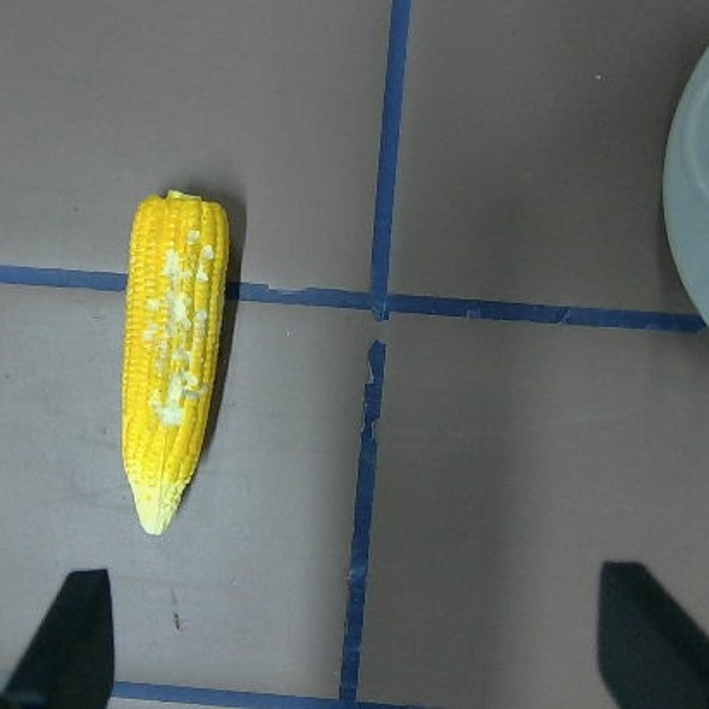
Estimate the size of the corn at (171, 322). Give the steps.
True span ≈ 18.2 cm
Endpoints: (151, 532), (184, 194)
Span in pixels = √((184 - 151)² + (532 - 194)²) = 340 px
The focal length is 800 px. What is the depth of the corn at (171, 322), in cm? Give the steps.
Distance = focal length · true span / span in pixels = 800 · 18.2 / 340 = 42.8 cm
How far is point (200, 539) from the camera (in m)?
0.460
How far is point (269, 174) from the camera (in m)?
0.444
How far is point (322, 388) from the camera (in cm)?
45.1
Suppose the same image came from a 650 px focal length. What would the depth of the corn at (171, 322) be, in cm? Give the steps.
Distance = focal length · true span / span in pixels = 650 · 18.2 / 340 = 34.8 cm
